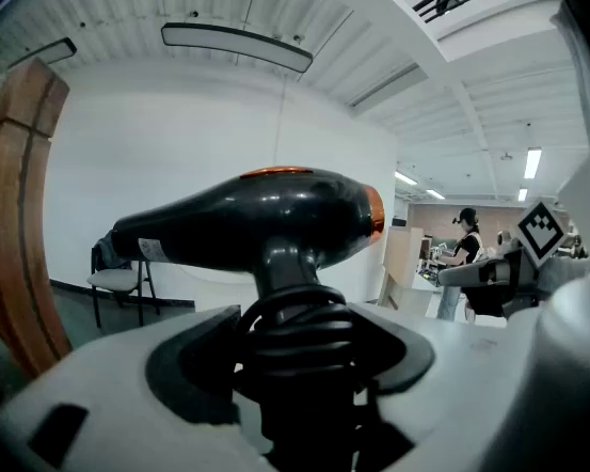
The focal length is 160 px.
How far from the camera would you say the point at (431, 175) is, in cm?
Roughly 352.5 centimetres.
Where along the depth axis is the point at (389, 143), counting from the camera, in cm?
Roughly 214.6 centimetres.
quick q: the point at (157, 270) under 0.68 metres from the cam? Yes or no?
No.
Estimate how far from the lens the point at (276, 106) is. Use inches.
Roughly 54.7 inches.
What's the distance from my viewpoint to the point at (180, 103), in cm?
Roughly 101.4 centimetres.
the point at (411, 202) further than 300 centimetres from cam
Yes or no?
Yes.
